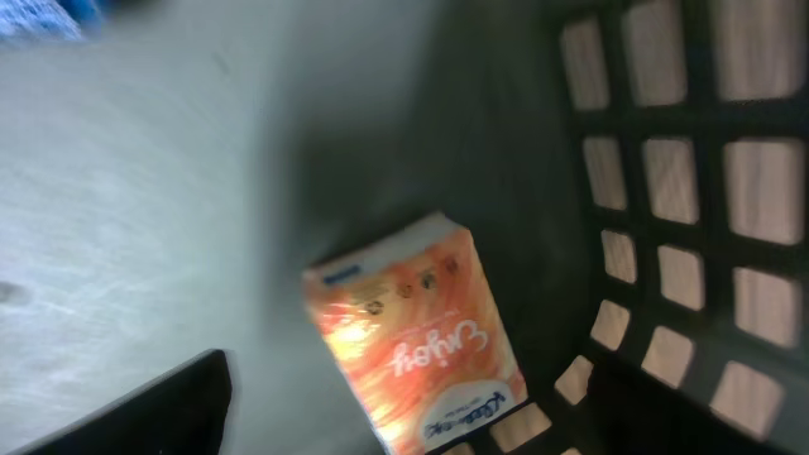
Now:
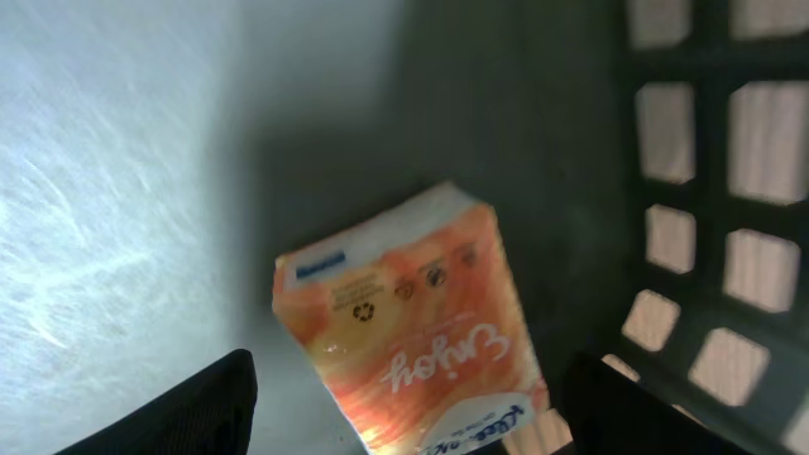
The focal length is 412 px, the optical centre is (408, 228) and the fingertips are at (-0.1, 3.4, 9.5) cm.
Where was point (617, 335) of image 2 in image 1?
[587, 339]
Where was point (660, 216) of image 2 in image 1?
[609, 238]
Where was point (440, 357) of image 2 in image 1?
[433, 347]
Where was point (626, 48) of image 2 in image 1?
[570, 109]
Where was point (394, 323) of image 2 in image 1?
[397, 317]
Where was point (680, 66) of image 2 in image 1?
[607, 124]
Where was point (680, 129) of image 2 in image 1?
[614, 170]
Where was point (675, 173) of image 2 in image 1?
[615, 204]
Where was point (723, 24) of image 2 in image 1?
[627, 95]
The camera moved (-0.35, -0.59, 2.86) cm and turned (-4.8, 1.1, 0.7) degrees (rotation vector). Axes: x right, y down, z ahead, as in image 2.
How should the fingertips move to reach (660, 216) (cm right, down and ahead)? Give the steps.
Match in image 1: (609, 238)
Lens distortion: small
Without the rotation = (609, 238) rotated by (4.8, -1.1, -0.7) degrees = (600, 201)
Parallax in x = 600 − 660 = -60 px
Pixels from centre = 600 − 408 = 192 px
Depth = (focal length × move right − pixels from centre × move ahead) / parallax = (412 × (-0.35) − 192 × 2.86) / (-60) = (-144.2 − 549.12) / (-60) = -693.32 / (-60) = 11.6 cm
Right of the camera = (x − centre x) × depth / focal length = (660 − 408) × 11.6 / 412 = 7.1 cm
Down from the camera = (y − centre y) × depth / focal length = (216 − 228) × 11.6 / 412 = -0.3 cm
Offset = (right, down, depth) − fingertips = (7.1, -0.3, 11.6) − (-0.1, 3.4, 9.5) = (7.2, -3.7, 2.1) cm
Between the fingers? no
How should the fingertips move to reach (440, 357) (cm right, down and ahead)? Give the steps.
Match in image 1: (433, 347)
Lens distortion: small
Without the rotation = (433, 347) rotated by (4.8, -1.1, -0.7) degrees = (426, 310)
Parallax in y = 310 − 357 = -47 px
Pixels from centre = 310 − 228 = 82 px
Depth = (focal length × move down − pixels from centre × move ahead) / parallax = (412 × (-0.59) − 82 × 2.86) / (-47) = (-243.08 − 234.52) / (-47) = -477.6 / (-47) = 10.2 cm
Right of the camera = (x − centre x) × depth / focal length = (440 − 408) × 10.2 / 412 = 0.8 cm
Down from the camera = (y − centre y) × depth / focal length = (357 − 228) × 10.2 / 412 = 3.2 cm
Offset = (right, down, depth) − fingertips = (0.8, 3.2, 10.2) − (-0.1, 3.4, 9.5) = (0.9, -0.2, 0.7) cm
Between the fingers? maybe
